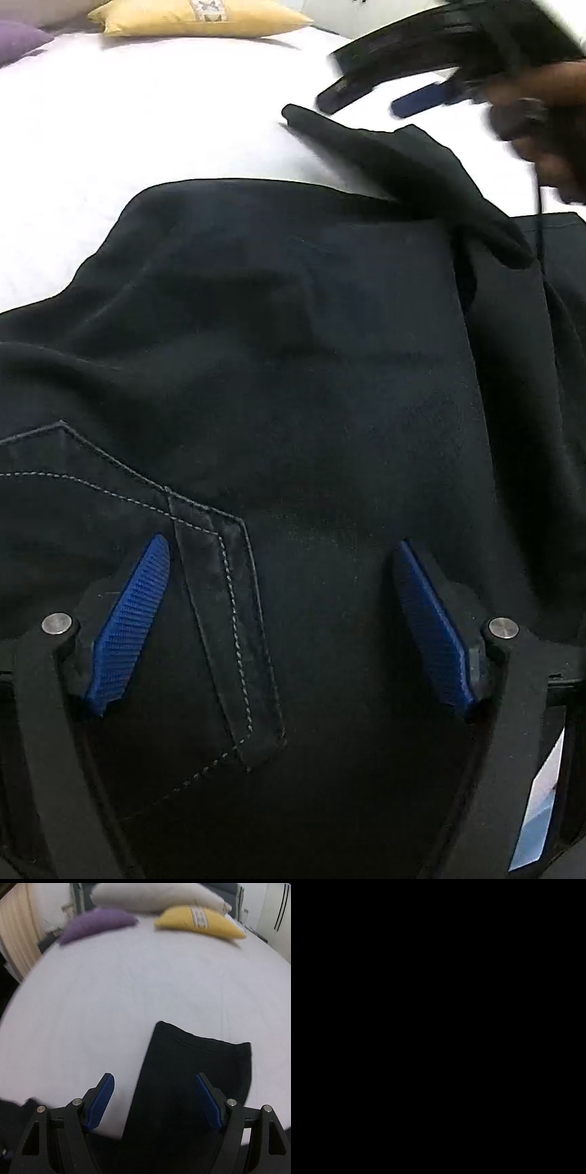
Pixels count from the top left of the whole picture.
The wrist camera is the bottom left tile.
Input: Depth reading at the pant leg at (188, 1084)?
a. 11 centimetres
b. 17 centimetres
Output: b
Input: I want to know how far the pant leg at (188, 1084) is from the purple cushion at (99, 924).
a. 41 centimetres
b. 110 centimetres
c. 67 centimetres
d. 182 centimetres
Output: c
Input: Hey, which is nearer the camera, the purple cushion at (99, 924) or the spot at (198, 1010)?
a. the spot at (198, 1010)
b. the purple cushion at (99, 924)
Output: a
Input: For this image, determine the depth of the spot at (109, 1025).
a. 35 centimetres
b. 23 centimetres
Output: b
